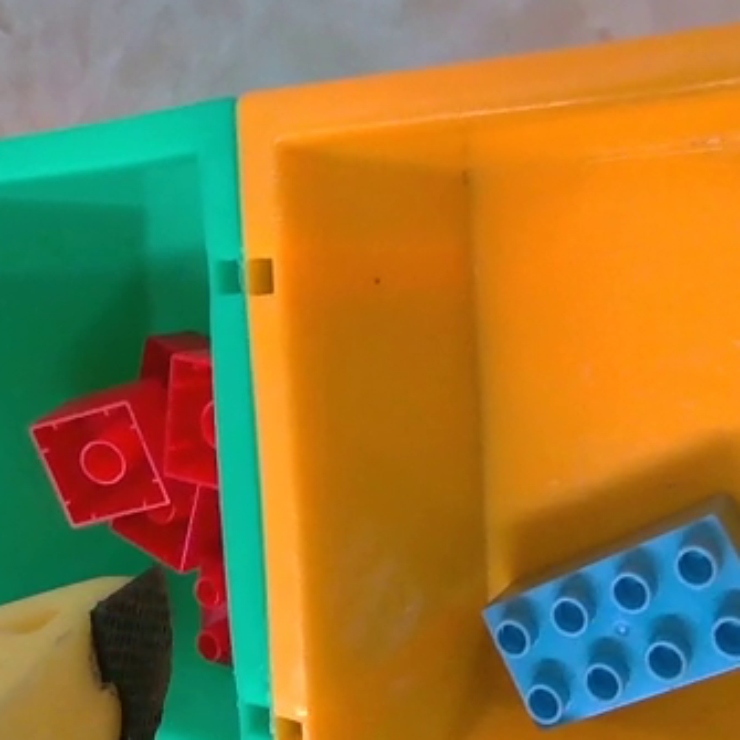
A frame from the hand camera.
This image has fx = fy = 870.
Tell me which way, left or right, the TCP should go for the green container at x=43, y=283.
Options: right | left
left
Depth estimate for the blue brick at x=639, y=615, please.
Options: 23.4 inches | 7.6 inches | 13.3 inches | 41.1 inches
7.6 inches
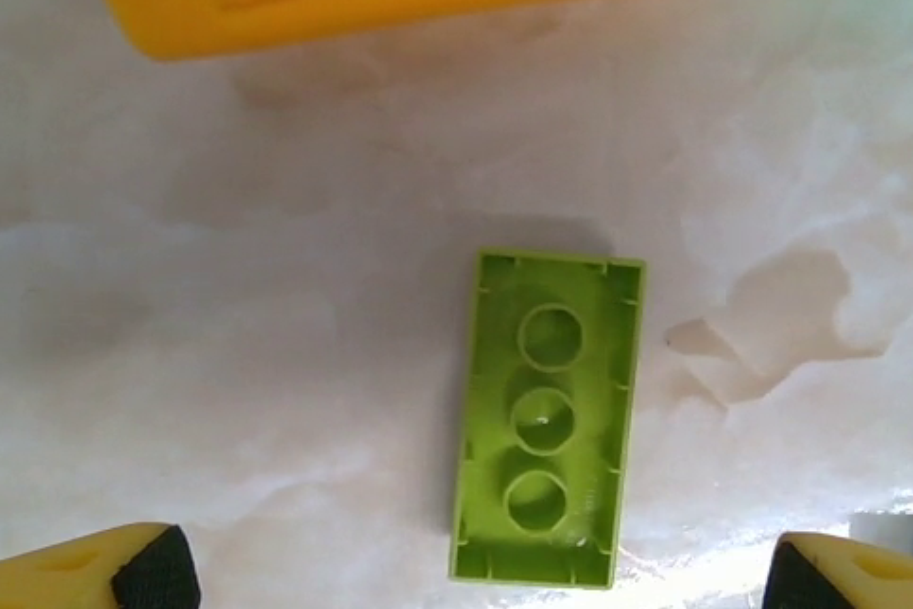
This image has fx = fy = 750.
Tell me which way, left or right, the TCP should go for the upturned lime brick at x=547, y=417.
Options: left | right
right
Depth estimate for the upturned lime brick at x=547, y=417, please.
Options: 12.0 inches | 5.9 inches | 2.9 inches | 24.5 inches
5.9 inches
